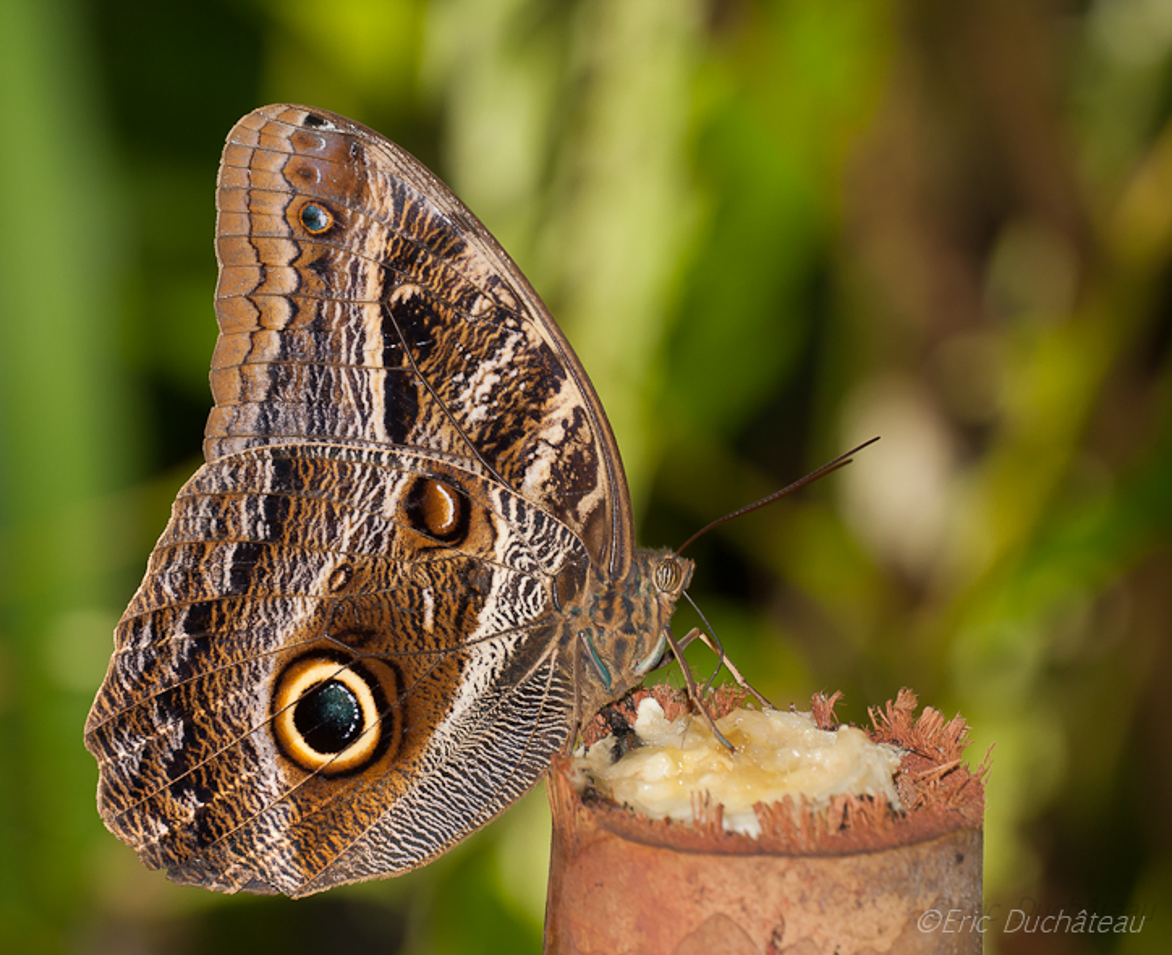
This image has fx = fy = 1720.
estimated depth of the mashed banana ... 181 mm
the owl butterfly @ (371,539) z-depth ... 230 mm
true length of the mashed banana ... 34 mm
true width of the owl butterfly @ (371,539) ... 68 mm
